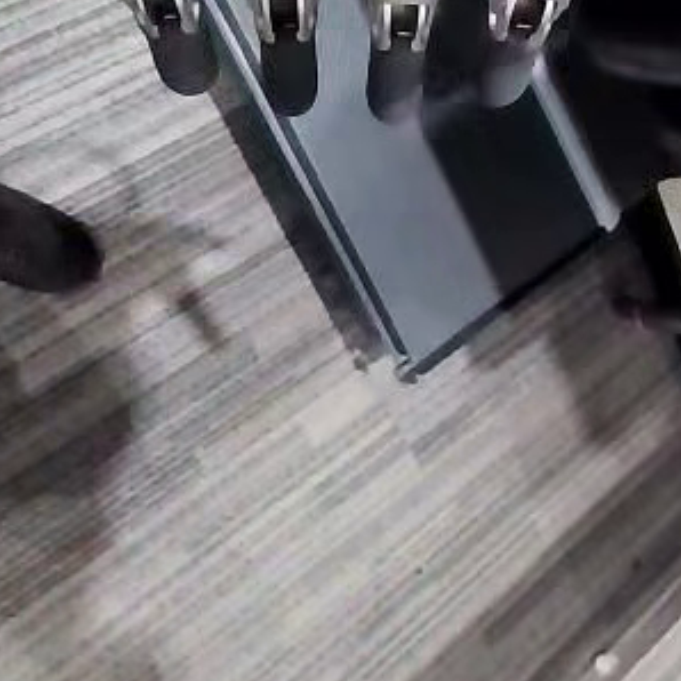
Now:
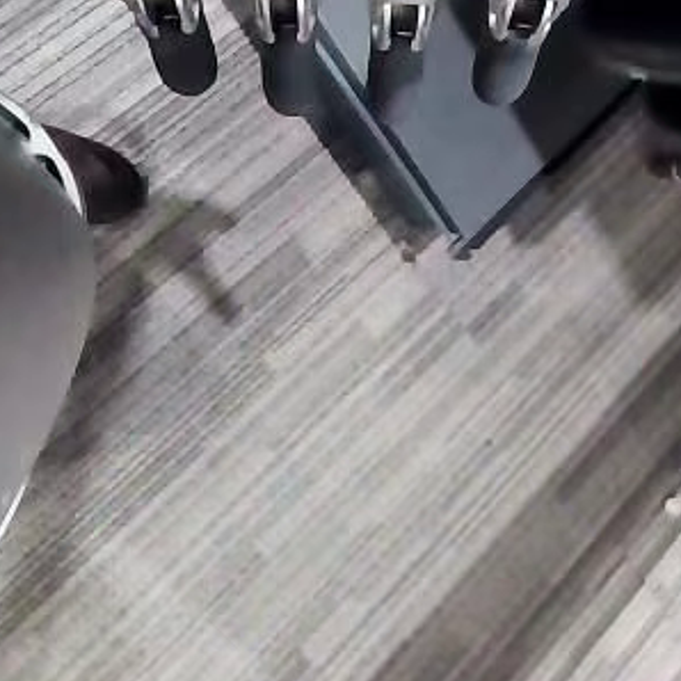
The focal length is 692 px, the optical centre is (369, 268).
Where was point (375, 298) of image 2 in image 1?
[321, 403]
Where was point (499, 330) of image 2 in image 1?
[443, 453]
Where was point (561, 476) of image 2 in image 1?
[490, 616]
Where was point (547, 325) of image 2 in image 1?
[495, 453]
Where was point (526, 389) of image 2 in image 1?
[465, 519]
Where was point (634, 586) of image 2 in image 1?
out of view
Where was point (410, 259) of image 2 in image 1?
[362, 367]
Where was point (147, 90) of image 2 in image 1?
[119, 166]
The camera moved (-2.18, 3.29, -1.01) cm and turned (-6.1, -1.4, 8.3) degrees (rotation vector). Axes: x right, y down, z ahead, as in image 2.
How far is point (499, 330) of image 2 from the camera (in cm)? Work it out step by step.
Same point in image 1: (443, 453)
Lens distortion: small
Without the rotation = (443, 453) rotated by (6.1, 1.4, -8.3) degrees = (479, 363)
Disparity in y = 363 - 330 = 33 px
Pixels from centre = 363 - 268 = 95 px
Depth = (focal length * move down - pixels from centre * move ahead) / disparity = (692 * 3.29 - 95 * (-1.01)) / 33 = (2276.68 - (-95.95)) / 33 = 2372.63 / 33 = 71.9 cm
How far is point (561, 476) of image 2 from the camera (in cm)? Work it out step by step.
Same point in image 1: (490, 616)
Lens distortion: small
Without the rotation = (490, 616) rotated by (6.1, 1.4, -8.3) degrees = (544, 509)
Disparity in y = 509 - 476 = 33 px
Pixels from centre = 509 - 268 = 241 px
Depth = (focal length * move down - pixels from centre * move ahead) / disparity = (692 * 3.29 - 241 * (-1.01)) / 33 = (2276.68 - (-243.41)) / 33 = 2520.09 / 33 = 76.4 cm
